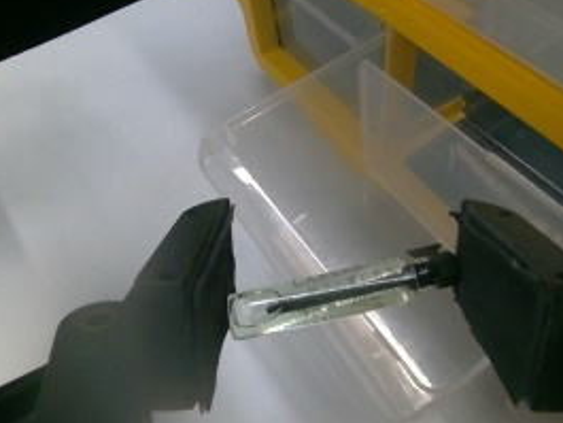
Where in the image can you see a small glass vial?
(332, 294)

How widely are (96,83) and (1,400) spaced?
344mm

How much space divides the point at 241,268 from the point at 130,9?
28.7 cm

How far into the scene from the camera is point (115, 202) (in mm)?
296

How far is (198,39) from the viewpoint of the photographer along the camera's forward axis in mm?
376

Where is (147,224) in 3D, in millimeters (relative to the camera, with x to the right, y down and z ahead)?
(-80, 8, 283)

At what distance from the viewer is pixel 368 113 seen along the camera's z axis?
0.209 metres

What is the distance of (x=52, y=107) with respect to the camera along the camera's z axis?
35.7 cm

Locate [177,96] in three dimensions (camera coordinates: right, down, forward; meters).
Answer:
(-0.076, -0.084, 0.342)

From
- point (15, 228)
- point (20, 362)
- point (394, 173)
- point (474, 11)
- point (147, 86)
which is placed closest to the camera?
point (474, 11)

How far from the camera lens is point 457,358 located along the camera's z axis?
0.697ft

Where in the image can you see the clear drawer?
[353, 215]

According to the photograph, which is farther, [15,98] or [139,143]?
[15,98]

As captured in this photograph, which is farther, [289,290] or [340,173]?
[340,173]

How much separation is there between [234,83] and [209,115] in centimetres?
3.4

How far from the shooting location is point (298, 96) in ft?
0.602

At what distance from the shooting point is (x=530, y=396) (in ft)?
0.234

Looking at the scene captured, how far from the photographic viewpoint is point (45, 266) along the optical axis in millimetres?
277
